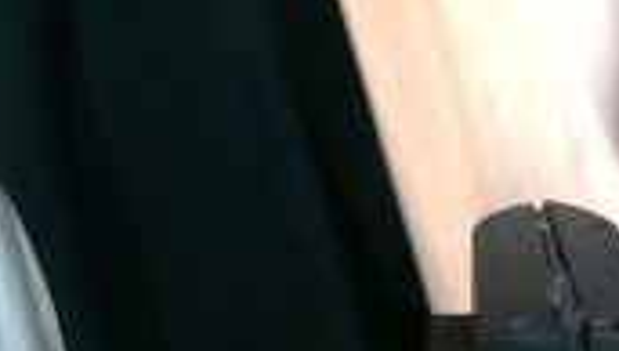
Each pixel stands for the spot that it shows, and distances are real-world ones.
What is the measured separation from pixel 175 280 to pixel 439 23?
0.11m

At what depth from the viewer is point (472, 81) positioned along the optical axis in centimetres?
16.7

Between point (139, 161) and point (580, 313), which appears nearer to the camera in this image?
point (580, 313)

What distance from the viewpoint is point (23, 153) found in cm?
25.0

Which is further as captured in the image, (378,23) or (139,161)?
(139,161)

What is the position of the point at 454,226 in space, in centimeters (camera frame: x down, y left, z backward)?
(1.0, -3.0, -15.9)

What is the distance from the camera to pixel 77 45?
0.27 meters

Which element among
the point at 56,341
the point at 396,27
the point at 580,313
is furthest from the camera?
the point at 56,341

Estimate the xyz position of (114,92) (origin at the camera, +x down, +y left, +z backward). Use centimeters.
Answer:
(-2.5, 5.8, -26.1)

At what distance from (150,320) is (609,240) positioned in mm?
164

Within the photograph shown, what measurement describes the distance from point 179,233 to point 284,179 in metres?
0.03

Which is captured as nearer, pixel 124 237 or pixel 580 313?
pixel 580 313

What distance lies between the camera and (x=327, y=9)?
0.833ft

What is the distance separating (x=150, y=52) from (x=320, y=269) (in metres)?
0.09

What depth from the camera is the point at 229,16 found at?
262mm

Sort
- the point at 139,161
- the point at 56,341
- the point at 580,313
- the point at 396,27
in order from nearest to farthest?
1. the point at 580,313
2. the point at 396,27
3. the point at 56,341
4. the point at 139,161

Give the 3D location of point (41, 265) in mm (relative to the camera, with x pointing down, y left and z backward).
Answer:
(25, 71, -233)

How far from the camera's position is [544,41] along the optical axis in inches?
6.54

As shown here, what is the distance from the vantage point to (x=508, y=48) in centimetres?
16.8

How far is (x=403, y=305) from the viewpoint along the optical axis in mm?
218

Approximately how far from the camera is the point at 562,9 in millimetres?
167

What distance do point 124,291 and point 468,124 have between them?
4.63 inches

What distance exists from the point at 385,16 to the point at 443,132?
0.099 ft
